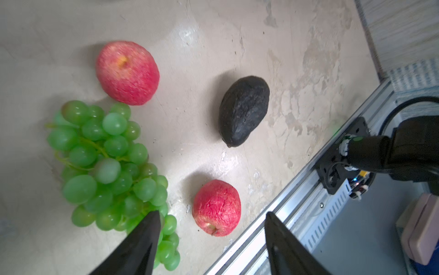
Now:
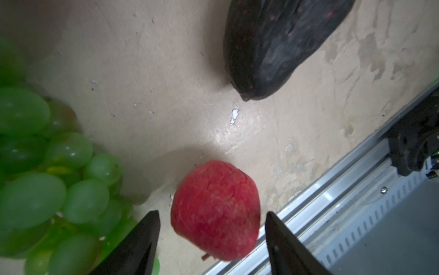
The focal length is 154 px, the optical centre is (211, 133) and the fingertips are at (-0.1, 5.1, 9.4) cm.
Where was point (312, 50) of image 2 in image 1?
[255, 127]
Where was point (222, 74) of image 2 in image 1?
[216, 133]
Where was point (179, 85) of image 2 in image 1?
[195, 140]
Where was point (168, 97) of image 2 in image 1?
[189, 146]
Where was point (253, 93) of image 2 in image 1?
[232, 144]
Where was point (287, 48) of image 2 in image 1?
[244, 127]
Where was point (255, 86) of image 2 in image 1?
[233, 141]
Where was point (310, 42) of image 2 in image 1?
[253, 124]
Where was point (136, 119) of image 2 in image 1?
[172, 158]
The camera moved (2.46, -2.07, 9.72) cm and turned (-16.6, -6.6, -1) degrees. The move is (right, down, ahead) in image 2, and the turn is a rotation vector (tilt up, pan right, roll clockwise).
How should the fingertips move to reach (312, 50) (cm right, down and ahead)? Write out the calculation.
In image 1: (255, 127)
Lens distortion: small
Corrected for the turn = (255, 127) rotated by (16.6, 6.6, 1) degrees = (279, 80)
Shift in x = 279 - 312 = -33 px
Pixels from centre = 279 - 211 = 68 px
Depth = (focal length * move right - pixels from centre * move ahead) / shift = (154 * 2.46 - 68 * 9.72) / (-33) = (378.84 - 660.96) / (-33) = -282.12 / (-33) = 8.5 cm
Right of the camera ≈ 5.6 cm
Down from the camera ≈ -4.3 cm
From the fingertips = (right, down, depth) - fingertips = (5.6, -4.3, 8.5) - (-0.1, 5.1, 9.4) = (5.7, -9.4, -0.9) cm
Between the fingers? no
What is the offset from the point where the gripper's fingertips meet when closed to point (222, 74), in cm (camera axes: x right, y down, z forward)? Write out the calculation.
In image 1: (216, 133)
Lens distortion: small, but non-square pixels can throw off triangulation
Depth by eye ≈ 11.6 cm
Right of the camera ≈ 0.8 cm
Down from the camera ≈ -4.2 cm
From the fingertips = (right, down, depth) - fingertips = (0.8, -4.2, 11.6) - (-0.1, 5.1, 9.4) = (0.9, -9.3, 2.2) cm
Between the fingers? no
